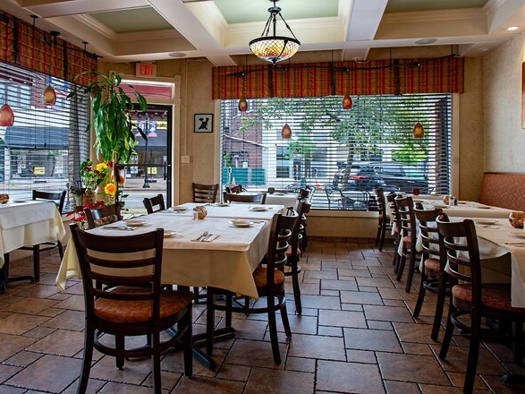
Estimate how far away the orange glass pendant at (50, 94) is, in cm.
469.9
